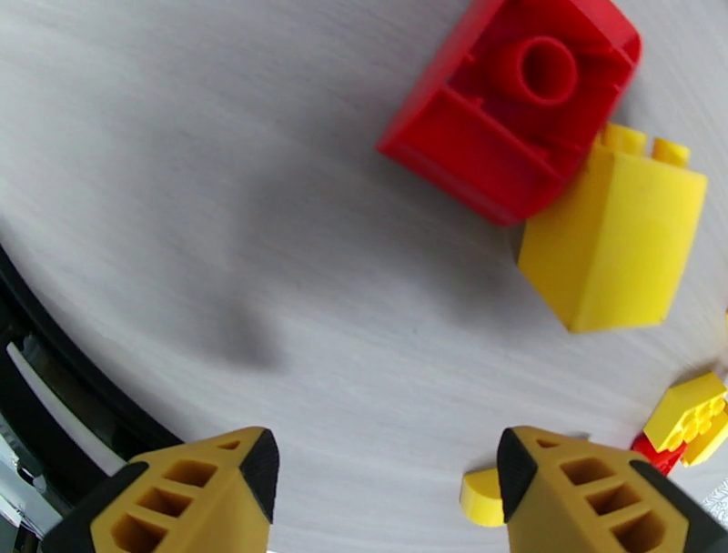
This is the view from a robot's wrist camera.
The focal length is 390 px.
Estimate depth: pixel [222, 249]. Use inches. Looks like 3.5in.
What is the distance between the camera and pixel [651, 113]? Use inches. 3.2in from the camera.
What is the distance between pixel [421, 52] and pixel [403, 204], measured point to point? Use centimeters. Close to 3.6cm.
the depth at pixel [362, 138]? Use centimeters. About 8.1cm from the camera.
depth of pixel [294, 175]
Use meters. Estimated at 0.083m.
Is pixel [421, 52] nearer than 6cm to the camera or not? No
